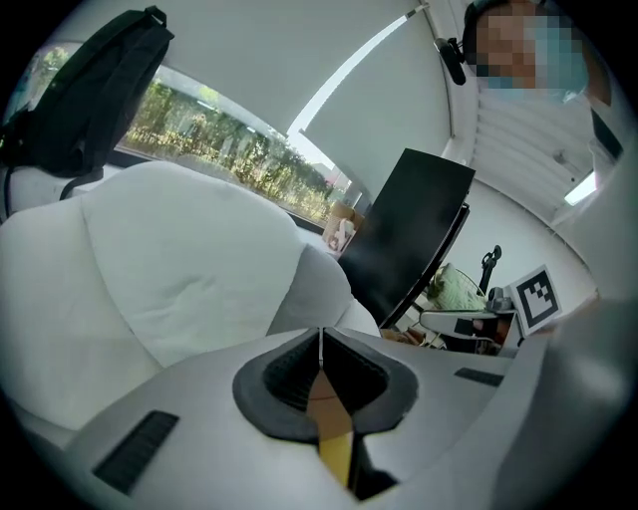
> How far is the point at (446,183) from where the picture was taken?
That's 18.7in.
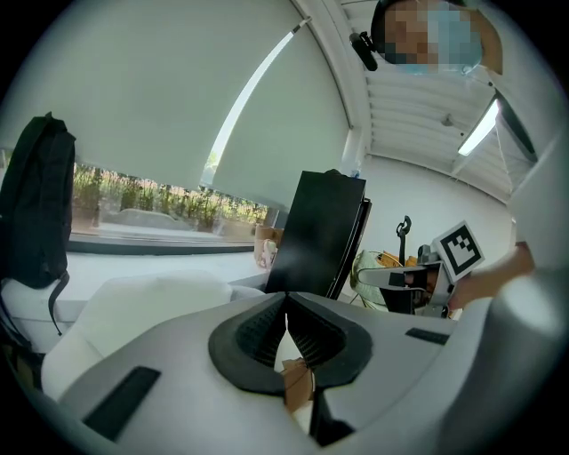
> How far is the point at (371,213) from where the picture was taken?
That's 96.5in.
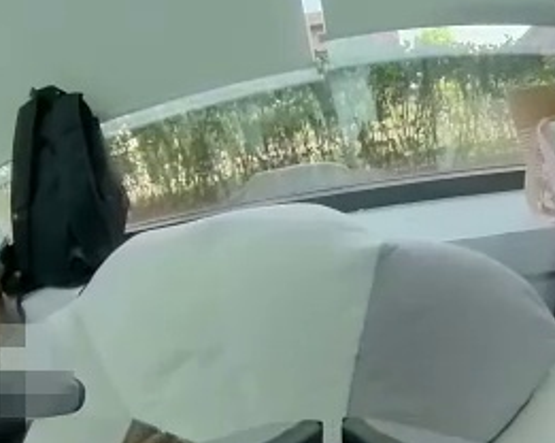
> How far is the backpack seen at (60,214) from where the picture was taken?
That's 28.5in.
